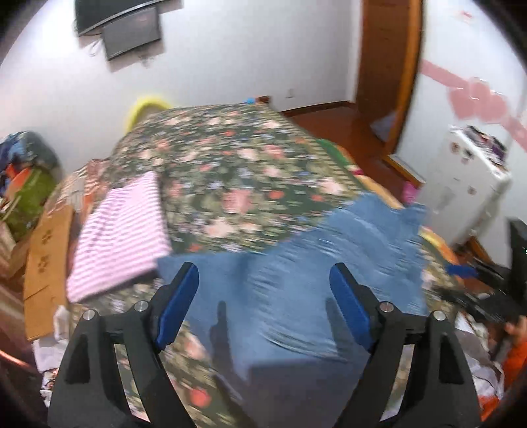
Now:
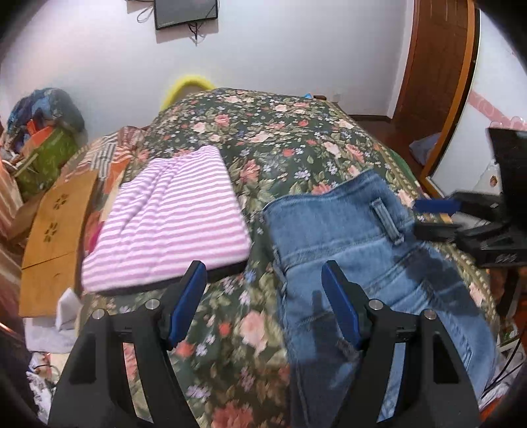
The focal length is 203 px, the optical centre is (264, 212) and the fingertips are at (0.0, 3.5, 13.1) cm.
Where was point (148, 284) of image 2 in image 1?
[107, 290]
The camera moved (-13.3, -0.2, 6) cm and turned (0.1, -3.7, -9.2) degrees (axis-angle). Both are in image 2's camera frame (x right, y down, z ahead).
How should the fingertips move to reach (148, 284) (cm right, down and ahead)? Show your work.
Same point in image 1: (107, 290)
Lens distortion: too large to triangulate
Estimated depth ≈ 22.9 cm
Right of the camera ≈ -15.6 cm
Down from the camera ≈ 9.7 cm
Offset = (right, down, depth) − fingertips = (-15.6, 9.7, 22.9) − (0.0, 3.5, 13.1) = (-15.6, 6.2, 9.8) cm
Between the fingers? no
